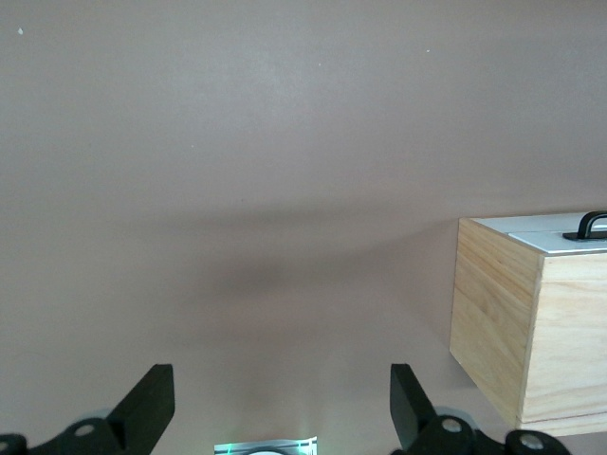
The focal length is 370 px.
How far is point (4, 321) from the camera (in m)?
0.589
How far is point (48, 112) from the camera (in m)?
0.515
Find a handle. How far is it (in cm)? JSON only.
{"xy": [584, 232], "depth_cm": 46.2}
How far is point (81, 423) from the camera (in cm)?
10.4
